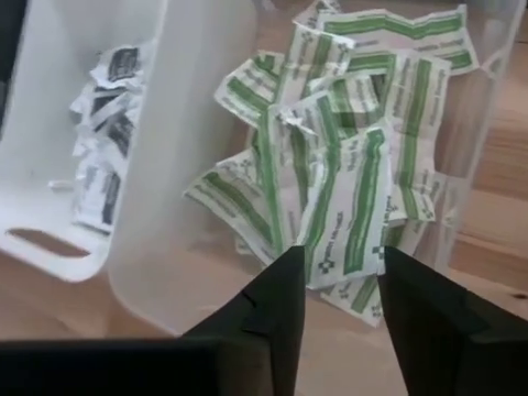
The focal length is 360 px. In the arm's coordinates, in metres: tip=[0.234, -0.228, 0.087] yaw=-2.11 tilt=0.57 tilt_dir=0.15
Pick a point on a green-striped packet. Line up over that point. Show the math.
Green-striped packet: pixel (347, 209)
Spot straight below the gripper: (396, 242)
Error right in the picture ≈ -0.016 m
Error up in the picture ≈ 0.016 m
Picture right, in the arm's axes = (cos(yaw), sin(yaw)) = (cos(-2.11), sin(-2.11)) = (-0.513, -0.858)
Picture up, in the arm's axes = (-sin(yaw), cos(yaw)) = (0.858, -0.513)
Move = error right * picture right + error up * picture up = -0.016 * (-0.513, -0.858) + 0.016 * (0.858, -0.513) = (0.022, 0.006) m
Goal = tip + move = (0.234, -0.228) + (0.022, 0.006) = (0.256, -0.222) m
Length of the move = sqrt(0.022^2 + 0.006^2) = 0.023 m
Lined up to begin with (within 0.02 m)? 0.023 >= 0.02, so no
